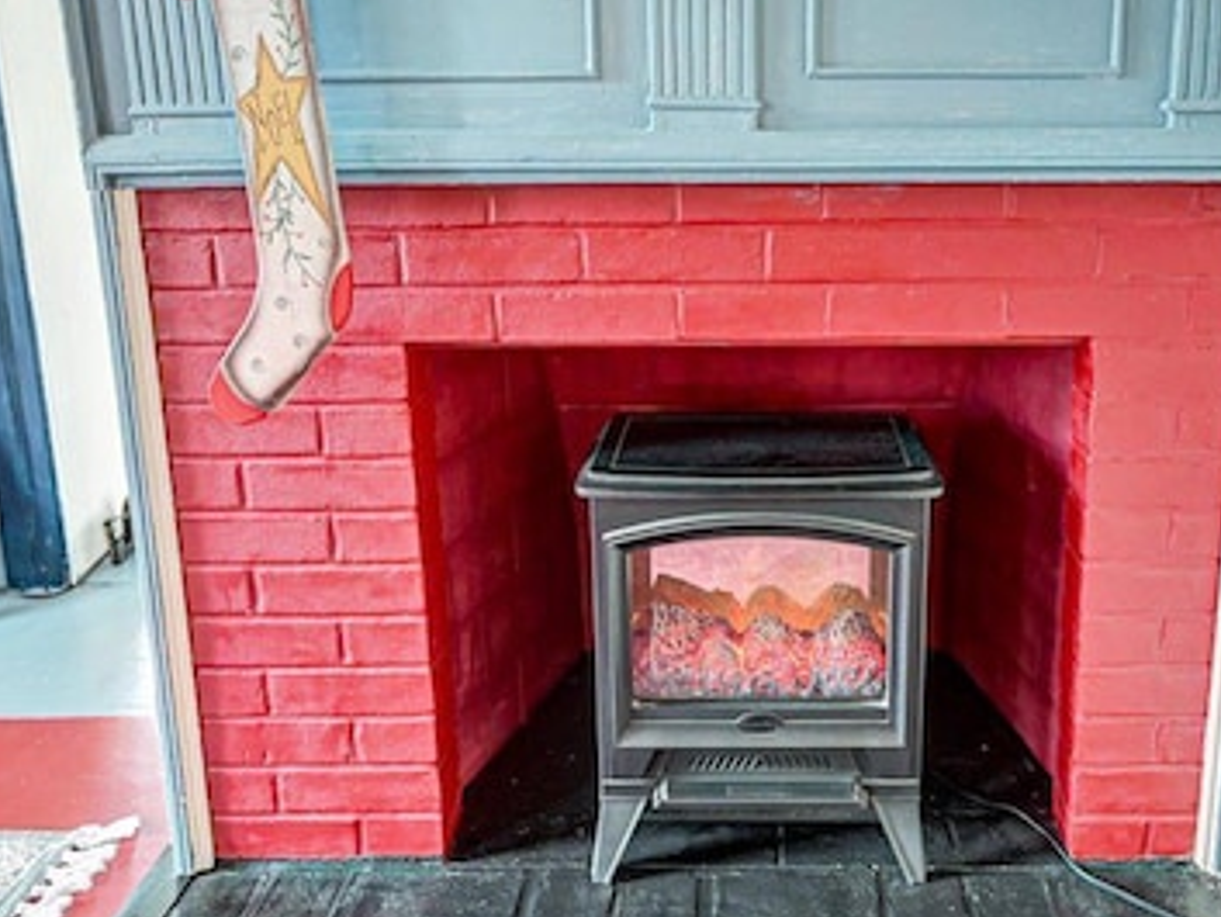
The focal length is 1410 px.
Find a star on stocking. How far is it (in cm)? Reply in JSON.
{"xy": [278, 129], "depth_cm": 161.6}
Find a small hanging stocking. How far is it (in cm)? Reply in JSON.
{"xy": [268, 105], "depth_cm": 161.6}
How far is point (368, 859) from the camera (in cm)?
202.1
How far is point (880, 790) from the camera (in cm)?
197.8
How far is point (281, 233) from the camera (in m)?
1.640
